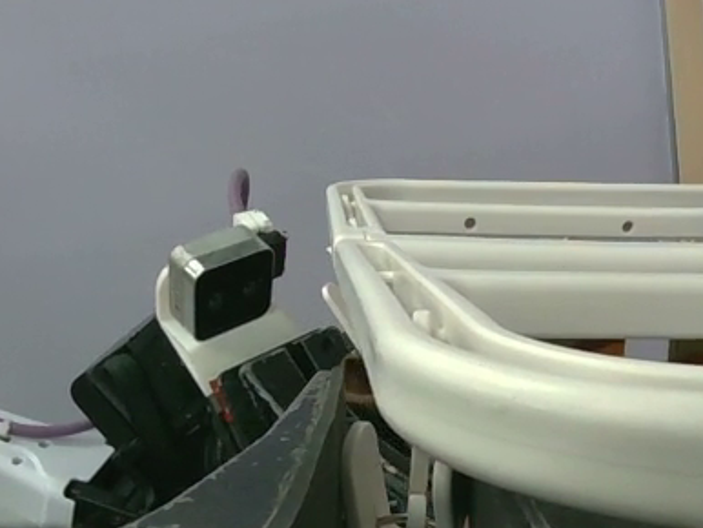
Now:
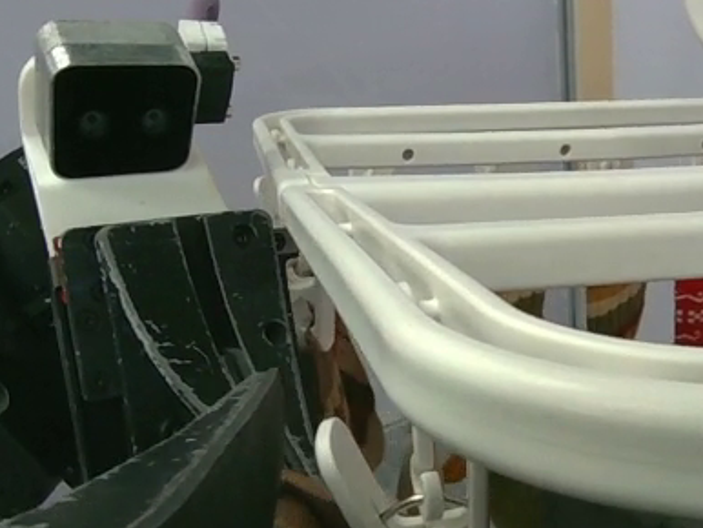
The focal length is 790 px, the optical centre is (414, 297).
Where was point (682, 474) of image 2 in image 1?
moved
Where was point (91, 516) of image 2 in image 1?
on the gripper
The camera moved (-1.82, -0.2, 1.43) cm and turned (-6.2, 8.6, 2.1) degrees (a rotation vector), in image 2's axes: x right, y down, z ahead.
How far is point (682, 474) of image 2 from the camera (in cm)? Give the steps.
Same point in image 1: it moved, so can't triangulate
Depth ~ 8.4 cm
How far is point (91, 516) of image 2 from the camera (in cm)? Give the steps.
Same point in image 1: it moves with the camera, so can't triangulate
Depth ~ 8.1 cm
